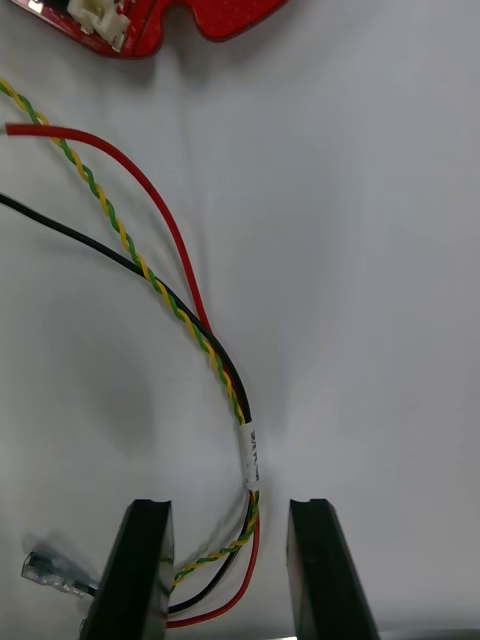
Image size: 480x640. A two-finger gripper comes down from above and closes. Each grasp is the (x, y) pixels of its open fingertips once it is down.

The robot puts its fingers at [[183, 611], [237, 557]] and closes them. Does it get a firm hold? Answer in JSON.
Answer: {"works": false, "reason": "slips"}

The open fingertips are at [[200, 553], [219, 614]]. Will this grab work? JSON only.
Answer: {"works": false, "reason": "slips"}

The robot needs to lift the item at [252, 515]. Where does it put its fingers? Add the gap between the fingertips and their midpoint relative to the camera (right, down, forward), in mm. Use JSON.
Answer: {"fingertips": [[171, 571], [246, 598]], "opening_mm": 30, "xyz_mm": [-7, 91, 134]}

